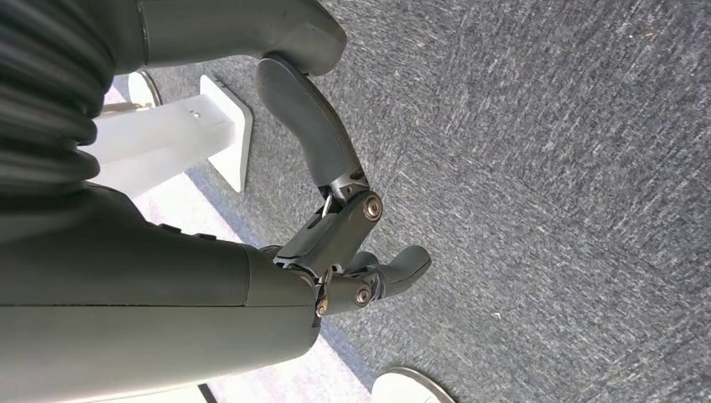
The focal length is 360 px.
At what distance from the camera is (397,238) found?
0.947m

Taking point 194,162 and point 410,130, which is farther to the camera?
point 194,162

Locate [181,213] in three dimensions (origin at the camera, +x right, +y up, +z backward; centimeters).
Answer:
(-100.5, -4.4, -209.6)

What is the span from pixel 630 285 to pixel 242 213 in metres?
1.341

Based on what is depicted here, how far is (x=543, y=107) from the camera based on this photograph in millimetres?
608

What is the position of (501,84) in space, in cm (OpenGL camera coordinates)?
(26.5, 21.8, -64.4)

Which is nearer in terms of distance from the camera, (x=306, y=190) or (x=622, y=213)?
(x=622, y=213)

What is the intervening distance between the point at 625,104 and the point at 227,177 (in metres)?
1.296

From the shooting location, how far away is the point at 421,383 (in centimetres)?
102.1

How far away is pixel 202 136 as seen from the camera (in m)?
1.214

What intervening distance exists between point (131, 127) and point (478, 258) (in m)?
1.105

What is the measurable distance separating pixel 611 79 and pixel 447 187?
1.144 ft

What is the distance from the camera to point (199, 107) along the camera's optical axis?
4.246 feet

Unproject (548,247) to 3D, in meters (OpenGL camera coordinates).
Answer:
(0.367, -0.077, -0.677)

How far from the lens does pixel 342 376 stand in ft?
4.556

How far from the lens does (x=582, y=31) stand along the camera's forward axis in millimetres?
539

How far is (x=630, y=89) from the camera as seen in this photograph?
1.708ft

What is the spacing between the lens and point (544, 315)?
28.56 inches

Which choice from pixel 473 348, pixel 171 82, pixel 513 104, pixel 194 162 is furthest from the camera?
pixel 171 82

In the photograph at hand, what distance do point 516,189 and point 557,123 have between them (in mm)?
140

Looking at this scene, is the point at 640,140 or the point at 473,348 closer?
the point at 640,140

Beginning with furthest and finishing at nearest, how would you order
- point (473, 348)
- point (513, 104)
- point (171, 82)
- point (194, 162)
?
point (171, 82) > point (194, 162) > point (473, 348) > point (513, 104)

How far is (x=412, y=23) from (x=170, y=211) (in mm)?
1999
